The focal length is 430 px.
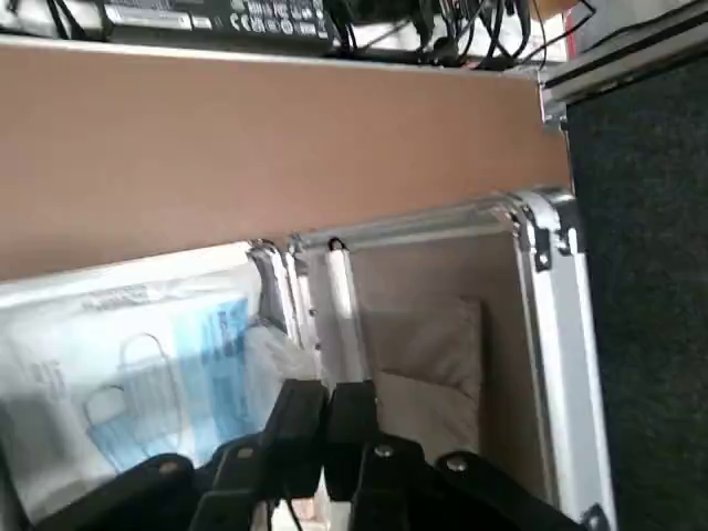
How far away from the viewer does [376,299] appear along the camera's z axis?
247mm

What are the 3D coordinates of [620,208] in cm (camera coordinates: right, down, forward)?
(36.8, -8.6, 59.5)

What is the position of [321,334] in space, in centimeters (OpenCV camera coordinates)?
(-2.2, 3.9, 26.2)

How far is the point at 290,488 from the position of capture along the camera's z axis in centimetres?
11.4

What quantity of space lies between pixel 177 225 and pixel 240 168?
2.79 inches

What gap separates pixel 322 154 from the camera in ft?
1.311

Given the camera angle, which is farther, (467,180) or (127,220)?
(467,180)

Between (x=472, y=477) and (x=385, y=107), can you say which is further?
(x=385, y=107)

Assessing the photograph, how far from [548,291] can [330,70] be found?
0.349 meters

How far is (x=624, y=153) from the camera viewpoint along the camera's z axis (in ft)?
1.906

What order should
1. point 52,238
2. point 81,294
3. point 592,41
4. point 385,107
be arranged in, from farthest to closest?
point 592,41 > point 385,107 > point 52,238 > point 81,294

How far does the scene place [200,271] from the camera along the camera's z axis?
248 mm

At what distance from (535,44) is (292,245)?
1.552ft

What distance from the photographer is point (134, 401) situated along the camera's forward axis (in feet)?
0.778

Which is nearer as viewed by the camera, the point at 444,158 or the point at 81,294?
the point at 81,294

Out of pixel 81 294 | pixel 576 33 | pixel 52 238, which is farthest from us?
pixel 576 33

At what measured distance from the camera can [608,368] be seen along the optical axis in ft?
2.070

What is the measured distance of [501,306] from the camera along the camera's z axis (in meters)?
0.170

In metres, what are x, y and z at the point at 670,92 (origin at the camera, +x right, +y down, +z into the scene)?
(0.391, -0.222, 0.529)

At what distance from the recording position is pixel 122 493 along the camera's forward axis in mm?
86

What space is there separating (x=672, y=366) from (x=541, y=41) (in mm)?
460

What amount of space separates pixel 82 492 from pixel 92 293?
10.9cm

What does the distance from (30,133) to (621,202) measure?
665 mm
